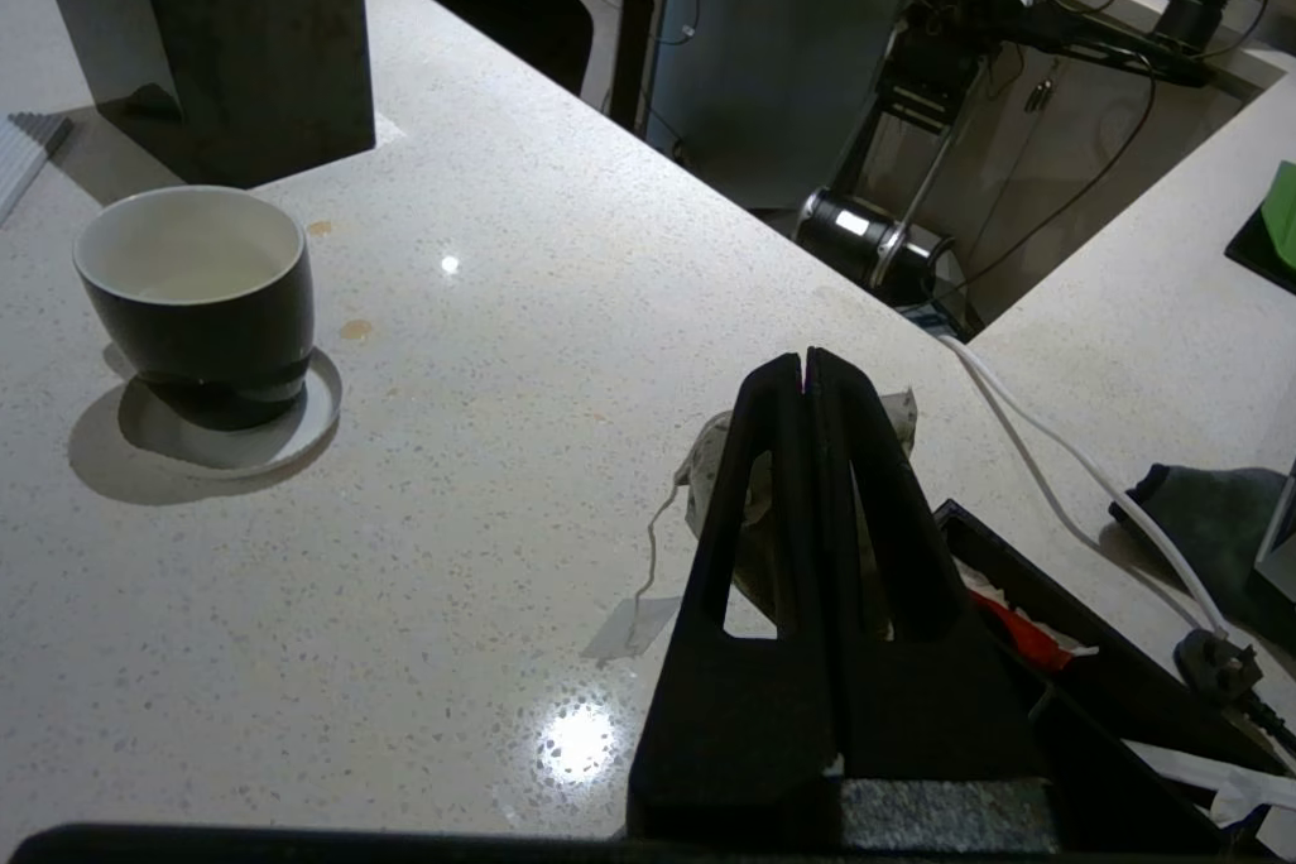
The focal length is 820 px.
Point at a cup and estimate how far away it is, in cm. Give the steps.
Location: (187, 253)
Opposite edges: (180, 187), (216, 428)
Size in pixels = √((216 − 180)² + (428 − 187)²) = 244 px
Actual size ≈ 11.8 cm
Depth = focal length × actual size / size in pixels = 820 × 11.8 / 244 = 39.7 cm
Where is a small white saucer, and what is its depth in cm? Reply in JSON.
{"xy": [215, 455], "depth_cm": 40.5}
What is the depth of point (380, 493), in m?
0.413
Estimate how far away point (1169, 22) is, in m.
1.255
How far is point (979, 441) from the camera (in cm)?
54.2
